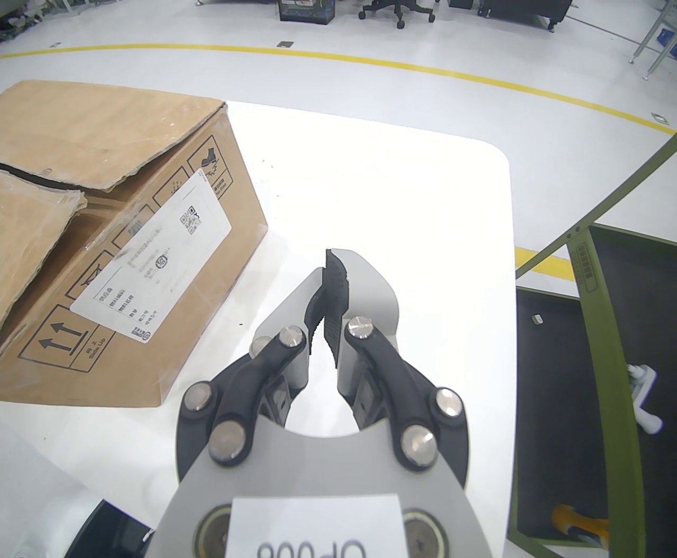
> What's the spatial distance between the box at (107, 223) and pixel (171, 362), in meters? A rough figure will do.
0.15 m.
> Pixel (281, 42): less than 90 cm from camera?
No.
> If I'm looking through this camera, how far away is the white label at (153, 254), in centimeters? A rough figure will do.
18 cm.
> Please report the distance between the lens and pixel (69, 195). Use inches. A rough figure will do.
5 in.
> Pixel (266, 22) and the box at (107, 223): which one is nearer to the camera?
The box at (107, 223).
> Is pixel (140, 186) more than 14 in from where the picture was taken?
No.
